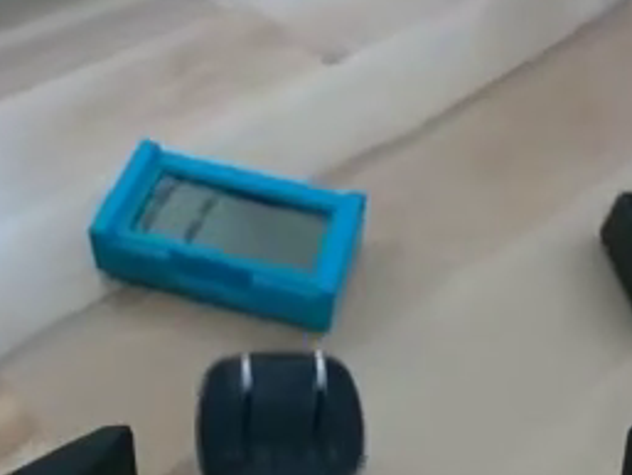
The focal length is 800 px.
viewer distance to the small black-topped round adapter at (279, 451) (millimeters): 135
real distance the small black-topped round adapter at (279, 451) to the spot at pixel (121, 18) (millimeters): 187
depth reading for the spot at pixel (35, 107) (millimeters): 243
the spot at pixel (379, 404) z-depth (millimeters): 182
